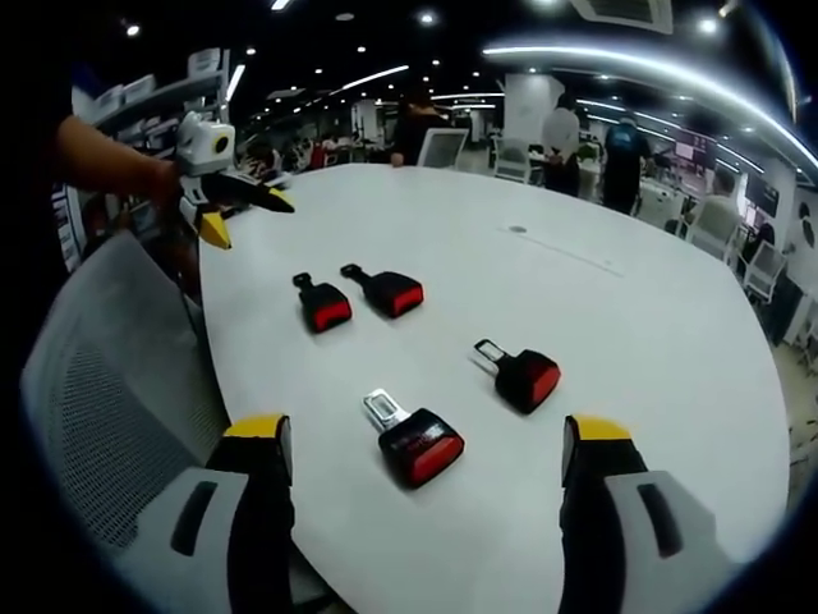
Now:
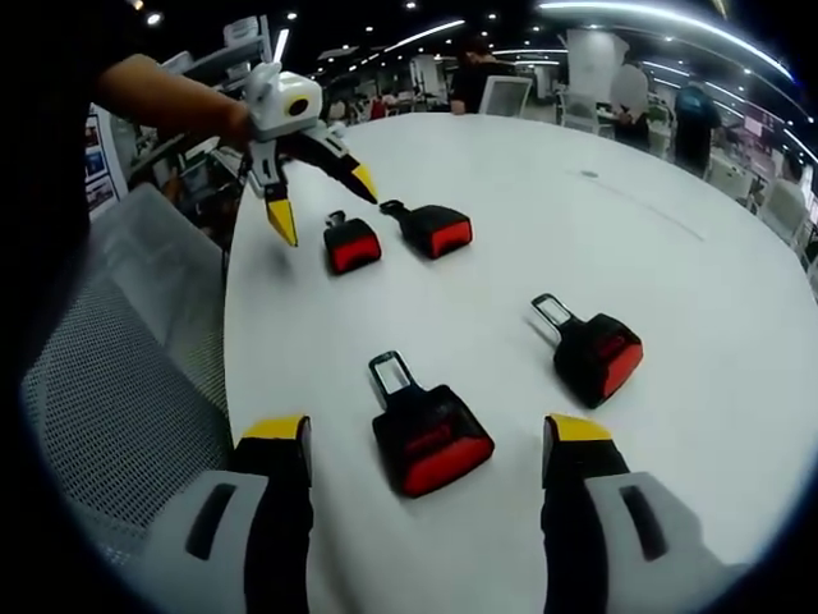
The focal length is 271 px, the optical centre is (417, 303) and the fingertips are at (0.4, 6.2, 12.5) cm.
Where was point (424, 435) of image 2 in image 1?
[417, 440]
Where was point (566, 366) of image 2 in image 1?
[504, 388]
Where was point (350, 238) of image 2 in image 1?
[325, 302]
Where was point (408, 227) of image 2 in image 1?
[370, 291]
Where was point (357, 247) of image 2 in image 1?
[332, 310]
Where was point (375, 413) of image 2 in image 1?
[377, 434]
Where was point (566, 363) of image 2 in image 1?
[504, 386]
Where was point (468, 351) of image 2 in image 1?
[432, 384]
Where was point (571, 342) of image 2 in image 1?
[506, 371]
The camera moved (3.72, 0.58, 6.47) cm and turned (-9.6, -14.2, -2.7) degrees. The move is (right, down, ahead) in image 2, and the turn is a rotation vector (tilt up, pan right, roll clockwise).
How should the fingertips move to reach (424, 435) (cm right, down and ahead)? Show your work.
In image 1: (417, 440)
Lens distortion: small
With the camera's turn undone = (417, 440) rotated by (9.6, 14.2, 2.7) degrees = (478, 391)
Parallax in x = 478 - 424 = 54 px
Pixels from centre = 478 - 417 = 61 px
Depth = (focal length * move right - pixels from centre * move ahead) / parallax = (271 * 3.72 - 61 * 6.47) / 54 = (1008.12 - 394.67) / 54 = 613.45 / 54 = 11.4 cm
Right of the camera ≈ 0.3 cm
Down from the camera ≈ 6.1 cm
Offset = (right, down, depth) - fingertips = (0.3, 6.1, 11.4) - (0.4, 6.2, 12.5) = (-0.1, -0.1, -1.1) cm
Would the fingertips close on that exact spot? yes
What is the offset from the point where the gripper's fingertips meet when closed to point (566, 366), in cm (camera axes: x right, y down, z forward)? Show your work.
In image 1: (504, 388)
Lens distortion: too large to triangulate
Depth ≈ 14.5 cm
Right of the camera ≈ 9.2 cm
Down from the camera ≈ 3.9 cm
Offset = (right, down, depth) - fingertips = (9.2, 3.9, 14.5) - (0.4, 6.2, 12.5) = (8.8, -2.3, 2.0) cm
Would the fingertips close on that exact spot? no
